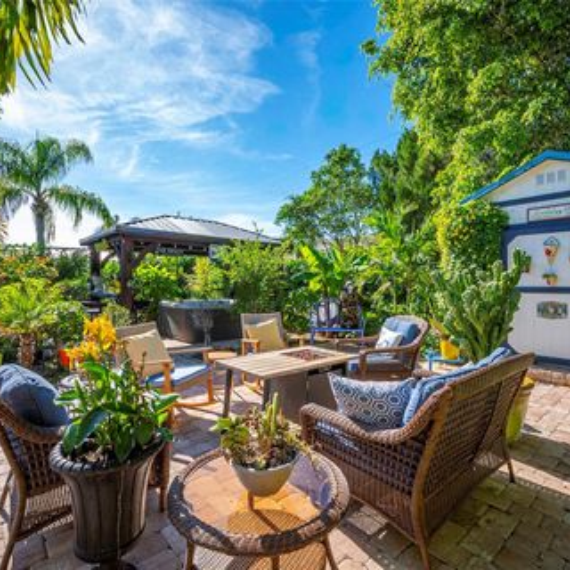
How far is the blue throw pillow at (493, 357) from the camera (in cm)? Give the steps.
Edge pixels: (475, 364), (512, 347)
True span: about 28.6 cm
Span in the image = sqrt((512 - 475)^2 + (364 - 347)^2) = 41 px
Focal length: about 380 px
Depth = focal length * true span / span in the image = 380 * 28.6 / 41 = 265.1 cm
